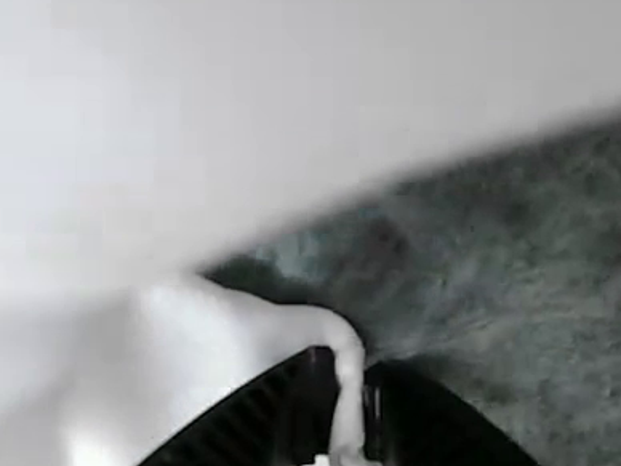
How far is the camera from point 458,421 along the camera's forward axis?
0.11 meters

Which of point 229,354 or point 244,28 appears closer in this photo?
point 244,28

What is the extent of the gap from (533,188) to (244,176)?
0.04m

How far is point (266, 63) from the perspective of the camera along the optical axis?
0.10m

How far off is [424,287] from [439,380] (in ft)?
0.07

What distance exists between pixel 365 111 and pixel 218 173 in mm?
25

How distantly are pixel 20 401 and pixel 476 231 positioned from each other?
90 mm

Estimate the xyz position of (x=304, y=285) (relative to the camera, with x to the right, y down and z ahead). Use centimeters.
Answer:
(-0.1, 0.9, 12.3)

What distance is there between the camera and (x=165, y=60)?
0.350 ft

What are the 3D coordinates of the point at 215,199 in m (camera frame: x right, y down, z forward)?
(-0.015, -0.005, 0.117)

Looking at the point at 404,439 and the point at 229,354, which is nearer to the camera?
the point at 404,439

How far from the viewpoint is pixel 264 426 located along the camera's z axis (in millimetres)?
109

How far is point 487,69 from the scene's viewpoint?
10.1 cm

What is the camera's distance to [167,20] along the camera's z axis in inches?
4.08

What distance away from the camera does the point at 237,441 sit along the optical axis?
10.5cm

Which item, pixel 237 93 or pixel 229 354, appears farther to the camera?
pixel 229 354

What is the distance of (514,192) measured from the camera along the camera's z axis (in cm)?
10.9

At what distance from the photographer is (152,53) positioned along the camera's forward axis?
0.11m

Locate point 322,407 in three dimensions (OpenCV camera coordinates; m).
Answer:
(0.002, 0.029, 0.122)

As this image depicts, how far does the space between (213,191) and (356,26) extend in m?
0.03

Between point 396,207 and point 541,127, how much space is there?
25 mm
